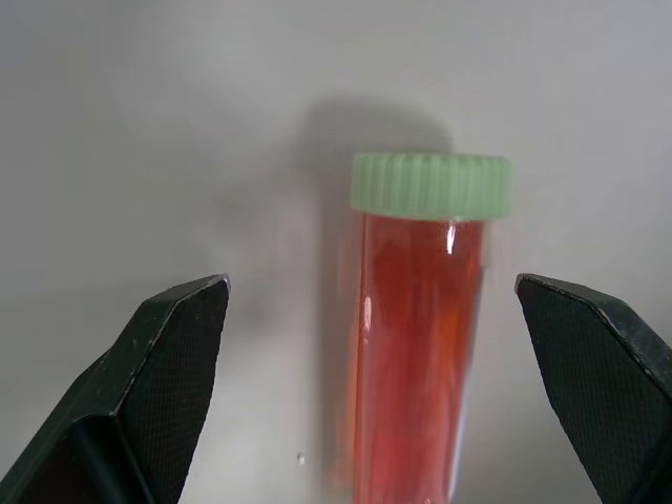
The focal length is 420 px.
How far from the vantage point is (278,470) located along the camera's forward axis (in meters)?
0.13

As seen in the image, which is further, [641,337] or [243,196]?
[243,196]

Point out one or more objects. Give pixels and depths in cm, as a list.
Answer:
- tube (419, 348): 10.0 cm

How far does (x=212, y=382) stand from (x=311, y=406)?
47 mm

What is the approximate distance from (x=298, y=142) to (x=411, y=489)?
0.316 ft

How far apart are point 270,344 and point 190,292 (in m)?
0.05

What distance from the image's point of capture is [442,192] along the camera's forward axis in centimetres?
8.7

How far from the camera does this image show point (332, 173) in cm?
10.9

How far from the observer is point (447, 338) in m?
0.10

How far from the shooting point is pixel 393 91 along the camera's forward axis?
10.5cm

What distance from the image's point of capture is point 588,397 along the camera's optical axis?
0.238 feet

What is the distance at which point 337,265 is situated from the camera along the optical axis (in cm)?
11.6

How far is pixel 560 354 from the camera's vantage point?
0.268 ft

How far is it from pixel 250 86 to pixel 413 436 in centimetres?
9.7

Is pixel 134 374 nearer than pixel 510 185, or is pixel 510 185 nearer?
pixel 134 374

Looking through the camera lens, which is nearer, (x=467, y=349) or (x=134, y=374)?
(x=134, y=374)

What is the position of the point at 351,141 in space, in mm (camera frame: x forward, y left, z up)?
(107, -4, 29)

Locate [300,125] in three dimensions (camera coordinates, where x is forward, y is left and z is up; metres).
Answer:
(0.105, 0.009, 0.033)
